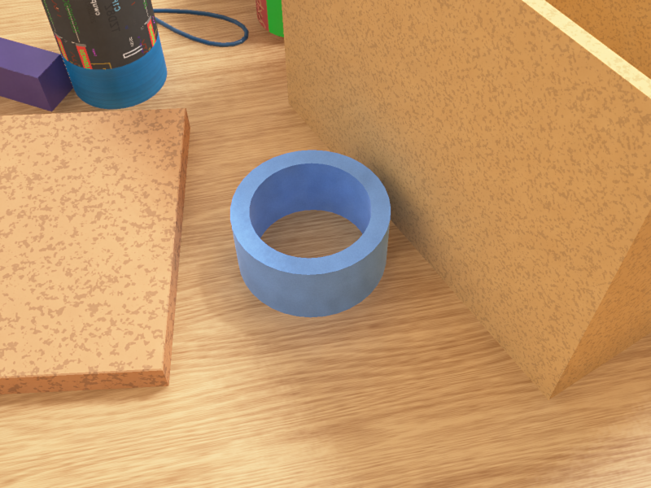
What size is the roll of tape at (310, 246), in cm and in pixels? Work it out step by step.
Actual span ~ 10.9 cm
Opposite edges: (310, 150), (310, 316)
Apparent span = 316 - 150 = 166 px
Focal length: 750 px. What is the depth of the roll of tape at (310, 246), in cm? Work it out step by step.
Depth = focal length * actual span / apparent span = 750 * 10.9 / 166 = 49.2 cm
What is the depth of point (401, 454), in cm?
41.8
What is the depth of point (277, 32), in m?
0.628
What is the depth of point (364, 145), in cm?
50.1
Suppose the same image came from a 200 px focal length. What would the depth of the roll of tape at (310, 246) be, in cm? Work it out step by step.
Depth = focal length * actual span / apparent span = 200 * 10.9 / 166 = 13.1 cm
